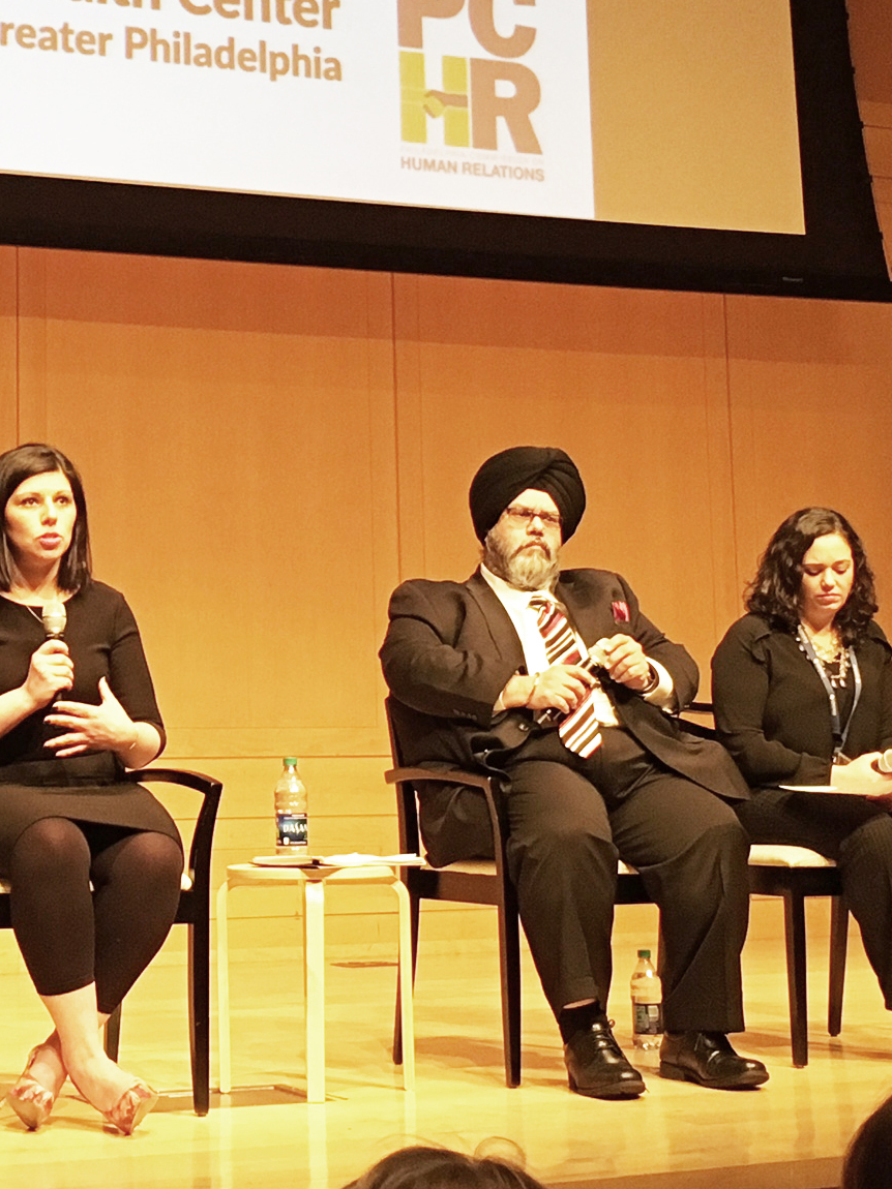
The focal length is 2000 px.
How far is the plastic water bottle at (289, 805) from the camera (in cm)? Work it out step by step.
Edge pixels: (290, 756), (292, 854)
Real span ≈ 19.5 cm
Apparent span = sqrt((292 - 290)^2 + (854 - 756)^2) = 98 px
Distance from the camera = focal length * real span / apparent span = 2000 * 19.5 / 98 = 398.0 cm
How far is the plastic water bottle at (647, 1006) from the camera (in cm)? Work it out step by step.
Edge pixels: (643, 949), (649, 1051)
Real span ≈ 21.5 cm
Apparent span = sqrt((649 - 643)^2 + (1051 - 949)^2) = 102 px
Distance from the camera = focal length * real span / apparent span = 2000 * 21.5 / 102 = 421.6 cm
